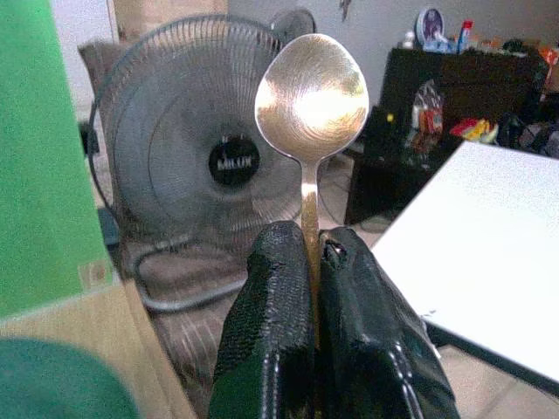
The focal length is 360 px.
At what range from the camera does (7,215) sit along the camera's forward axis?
0.870 feet

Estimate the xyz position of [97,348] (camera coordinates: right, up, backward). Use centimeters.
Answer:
(-14.3, -10.7, -27.2)

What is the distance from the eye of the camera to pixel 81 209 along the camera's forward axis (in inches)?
11.54

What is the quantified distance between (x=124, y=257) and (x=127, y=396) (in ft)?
1.98

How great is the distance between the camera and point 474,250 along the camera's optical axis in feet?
1.39

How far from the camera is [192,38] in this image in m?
0.54

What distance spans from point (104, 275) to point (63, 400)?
0.13m

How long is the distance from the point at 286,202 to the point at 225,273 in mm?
199

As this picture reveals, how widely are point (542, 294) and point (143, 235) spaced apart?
2.061 ft

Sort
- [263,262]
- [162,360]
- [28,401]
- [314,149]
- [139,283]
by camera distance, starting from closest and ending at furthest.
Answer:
[263,262] < [314,149] < [28,401] < [162,360] < [139,283]

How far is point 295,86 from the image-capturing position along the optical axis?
127mm

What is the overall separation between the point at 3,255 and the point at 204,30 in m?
0.42

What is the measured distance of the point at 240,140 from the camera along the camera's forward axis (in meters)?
0.61

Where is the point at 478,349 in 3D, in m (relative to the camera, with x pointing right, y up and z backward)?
(0.159, -0.115, -0.290)

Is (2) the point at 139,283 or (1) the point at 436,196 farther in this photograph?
(2) the point at 139,283

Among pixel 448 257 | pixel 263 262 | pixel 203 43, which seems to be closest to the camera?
pixel 263 262

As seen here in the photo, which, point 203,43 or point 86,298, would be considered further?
point 203,43

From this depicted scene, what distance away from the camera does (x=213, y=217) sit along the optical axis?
2.225 feet

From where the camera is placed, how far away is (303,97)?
0.13 m

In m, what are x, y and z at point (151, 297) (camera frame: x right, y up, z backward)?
(-0.257, -0.172, -0.695)

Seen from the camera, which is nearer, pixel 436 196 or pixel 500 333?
pixel 500 333

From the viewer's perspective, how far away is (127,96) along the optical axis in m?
0.54
